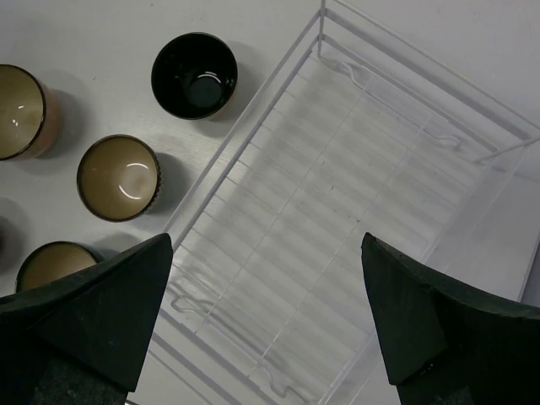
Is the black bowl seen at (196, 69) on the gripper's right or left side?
left
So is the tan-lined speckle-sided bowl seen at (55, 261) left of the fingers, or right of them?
left
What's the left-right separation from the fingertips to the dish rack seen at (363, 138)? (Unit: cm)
12.0 cm to the right
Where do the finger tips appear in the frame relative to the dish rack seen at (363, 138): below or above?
below
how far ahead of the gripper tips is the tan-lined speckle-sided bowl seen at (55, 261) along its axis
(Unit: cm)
13.5 cm
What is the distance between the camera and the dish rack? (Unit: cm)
44.9 cm
